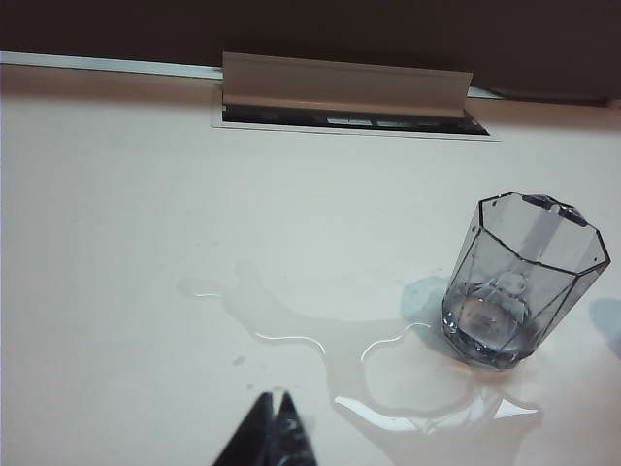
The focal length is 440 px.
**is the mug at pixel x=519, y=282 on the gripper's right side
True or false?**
True

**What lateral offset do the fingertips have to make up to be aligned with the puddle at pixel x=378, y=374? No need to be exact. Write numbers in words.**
Right two inches

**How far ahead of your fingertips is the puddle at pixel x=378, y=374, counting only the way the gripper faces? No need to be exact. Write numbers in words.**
Six inches

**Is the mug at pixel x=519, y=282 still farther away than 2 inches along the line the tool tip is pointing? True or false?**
True

